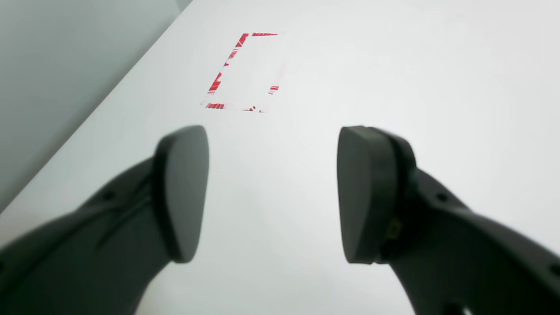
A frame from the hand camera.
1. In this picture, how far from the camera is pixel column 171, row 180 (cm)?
8.9
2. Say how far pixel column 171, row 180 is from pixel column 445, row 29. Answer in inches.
14.9
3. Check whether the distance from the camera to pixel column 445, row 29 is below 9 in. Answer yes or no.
No
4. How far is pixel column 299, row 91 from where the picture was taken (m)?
0.344
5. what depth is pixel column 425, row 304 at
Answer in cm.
8.0
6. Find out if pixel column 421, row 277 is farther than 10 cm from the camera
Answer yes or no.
No
